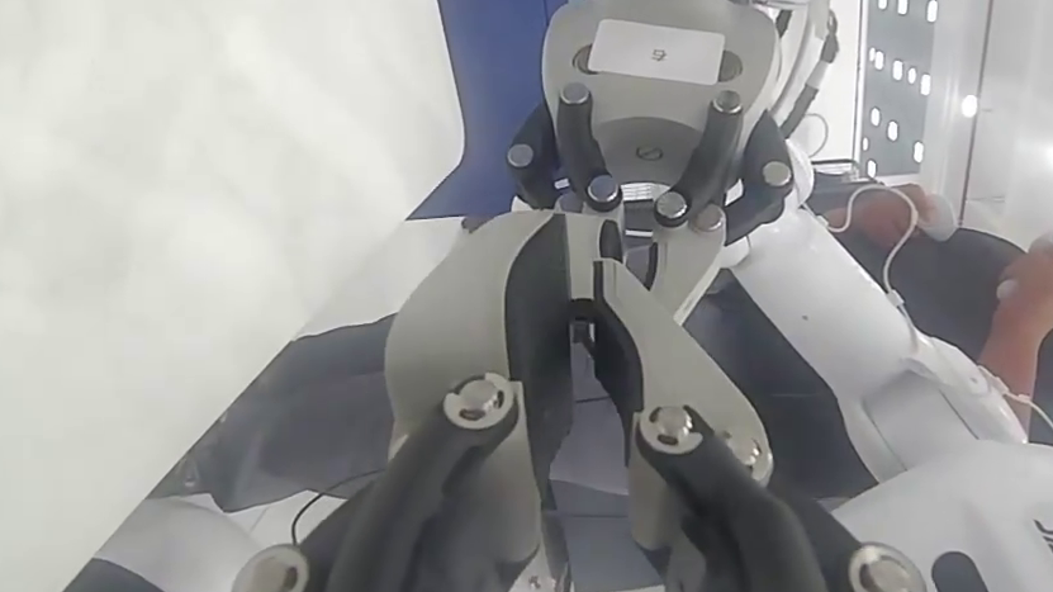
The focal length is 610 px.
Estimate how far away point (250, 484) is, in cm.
93.4
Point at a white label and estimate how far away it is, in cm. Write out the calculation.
Location: (625, 46)
Opposite edges: (593, 44), (721, 59)
Apparent size = √((721 - 593)² + (59 - 44)²) = 129 px
Physical size ≈ 3.8 cm
Depth = focal length · physical size / apparent size = 610 · 3.8 / 129 = 18.0 cm
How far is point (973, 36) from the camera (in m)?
6.46
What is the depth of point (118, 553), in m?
0.60
